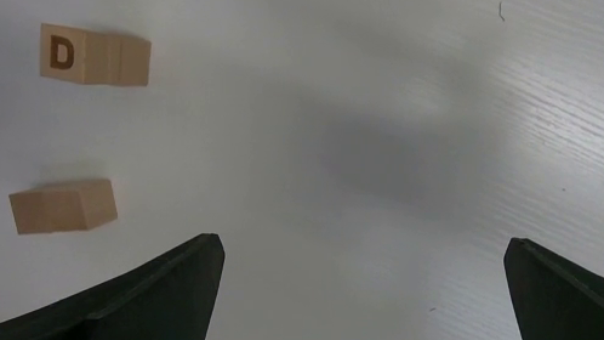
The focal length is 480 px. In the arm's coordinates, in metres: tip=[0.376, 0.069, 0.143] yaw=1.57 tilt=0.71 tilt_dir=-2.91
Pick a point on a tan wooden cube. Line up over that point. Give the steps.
Tan wooden cube: pixel (67, 207)
Where the gripper would land: (412, 172)
Error right in the picture ≈ -0.233 m
Error up in the picture ≈ -0.025 m
Picture right, in the arm's axes = (cos(yaw), sin(yaw)) = (cos(1.57), sin(1.57)) = (0.001, 1.000)
Picture up, in the arm's axes = (-sin(yaw), cos(yaw)) = (-1.000, 0.001)
Move = error right × picture right + error up × picture up = -0.233 × (0.001, 1.000) + (-0.025) × (-1.000, 0.001) = (0.025, -0.233) m
Target = tip + move = (0.376, 0.069) + (0.025, -0.233) = (0.401, -0.164) m
Distance to move = √(0.025² + (-0.233)²) = 0.234 m
Already lined up (within 0.02 m)? 0.234 ≥ 0.02, so no
